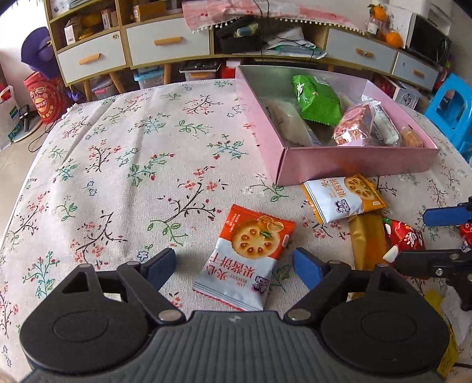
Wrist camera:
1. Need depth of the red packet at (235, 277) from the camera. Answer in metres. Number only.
0.140
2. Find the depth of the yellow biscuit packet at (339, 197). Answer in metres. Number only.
0.173
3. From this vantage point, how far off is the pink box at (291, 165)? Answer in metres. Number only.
0.177
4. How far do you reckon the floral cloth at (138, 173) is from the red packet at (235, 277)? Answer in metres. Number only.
0.140
